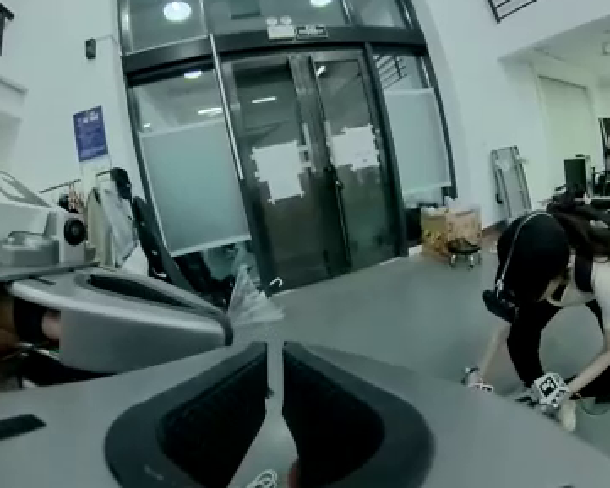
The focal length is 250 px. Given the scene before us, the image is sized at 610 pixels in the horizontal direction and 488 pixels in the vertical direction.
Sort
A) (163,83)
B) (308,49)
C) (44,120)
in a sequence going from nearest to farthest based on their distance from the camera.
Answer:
(44,120) → (163,83) → (308,49)

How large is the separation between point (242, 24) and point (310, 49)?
2.659 feet

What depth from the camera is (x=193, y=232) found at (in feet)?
8.038

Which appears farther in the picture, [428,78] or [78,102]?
[428,78]

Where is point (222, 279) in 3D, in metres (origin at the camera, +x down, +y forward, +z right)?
(0.399, 2.695, -0.893)

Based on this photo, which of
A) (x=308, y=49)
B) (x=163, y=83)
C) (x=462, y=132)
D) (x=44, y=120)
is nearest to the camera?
(x=44, y=120)

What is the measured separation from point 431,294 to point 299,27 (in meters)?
3.039

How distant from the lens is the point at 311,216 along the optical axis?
109.24 inches

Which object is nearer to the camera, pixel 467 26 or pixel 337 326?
pixel 337 326

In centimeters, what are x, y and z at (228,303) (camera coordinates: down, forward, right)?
(57.8, 237.0, -71.6)

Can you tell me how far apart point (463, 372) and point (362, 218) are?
1940 millimetres

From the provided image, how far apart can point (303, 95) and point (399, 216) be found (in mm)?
1774

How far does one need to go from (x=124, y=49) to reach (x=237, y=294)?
281.4 cm

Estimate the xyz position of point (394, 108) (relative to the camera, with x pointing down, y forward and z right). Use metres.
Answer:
(-1.597, 2.815, 1.120)

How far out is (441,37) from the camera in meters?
2.508

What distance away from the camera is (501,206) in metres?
3.184

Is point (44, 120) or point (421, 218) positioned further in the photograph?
point (421, 218)

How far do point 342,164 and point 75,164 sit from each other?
2.680 m

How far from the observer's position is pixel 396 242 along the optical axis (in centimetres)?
313.7

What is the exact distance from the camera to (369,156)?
283.1cm

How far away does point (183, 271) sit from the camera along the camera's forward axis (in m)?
2.560

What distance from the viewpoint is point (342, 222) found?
9.427 feet

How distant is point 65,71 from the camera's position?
143.7 cm
